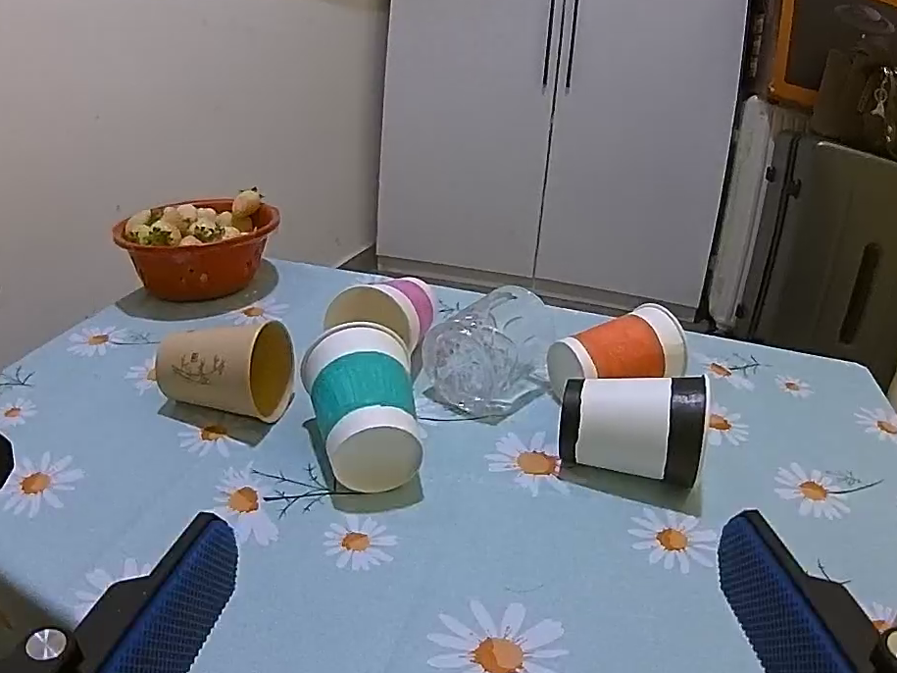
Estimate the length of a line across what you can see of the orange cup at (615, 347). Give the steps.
True span ≈ 10.7 cm
Edge pixels: (547, 361), (683, 335)
Span in pixels = √((683 - 547)² + (361 - 335)²) = 138 px
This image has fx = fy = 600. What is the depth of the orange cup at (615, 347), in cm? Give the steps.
Depth = focal length · true span / span in pixels = 600 · 10.7 / 138 = 46.5 cm
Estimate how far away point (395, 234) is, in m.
1.846
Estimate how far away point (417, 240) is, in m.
1.835
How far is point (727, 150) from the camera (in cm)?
148.8
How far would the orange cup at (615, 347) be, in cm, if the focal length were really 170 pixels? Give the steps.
Depth = focal length · true span / span in pixels = 170 · 10.7 / 138 = 13.2 cm
